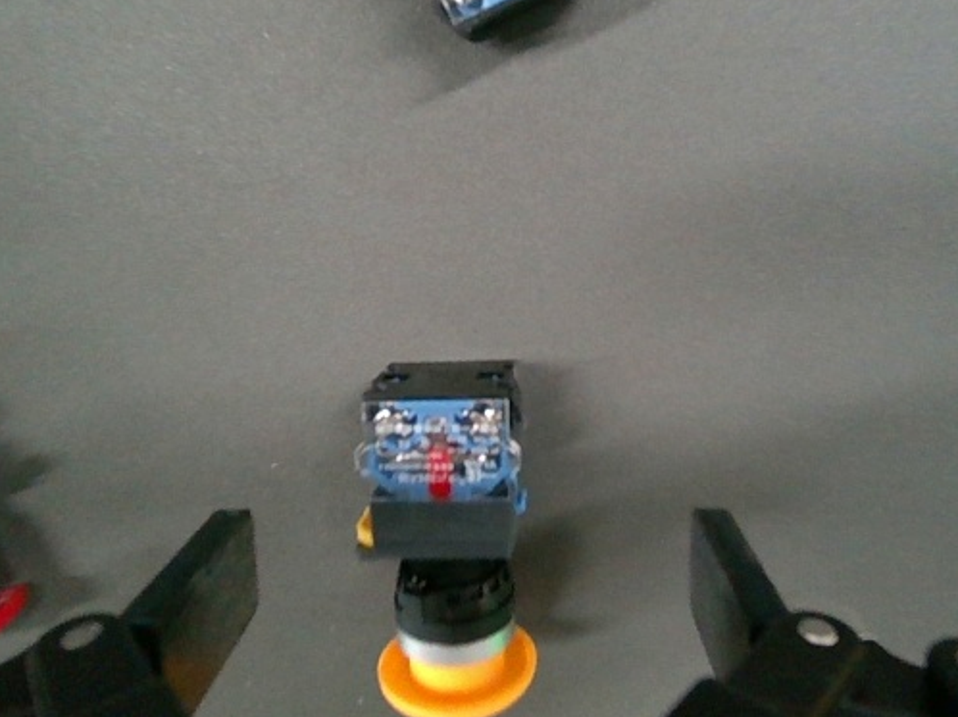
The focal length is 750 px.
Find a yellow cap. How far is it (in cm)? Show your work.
Pixel: (435, 694)
Opposite edges: (381, 687), (534, 673)
Size in the image = √((534 − 381)² + (687 − 673)²) = 154 px
Actual size ≈ 3.7 cm
Distance = focal length × actual size ÷ size in the image = 750 × 3.7 ÷ 154 = 18.0 cm
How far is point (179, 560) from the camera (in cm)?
12.7
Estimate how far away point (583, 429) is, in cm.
19.2
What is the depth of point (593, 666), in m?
0.204
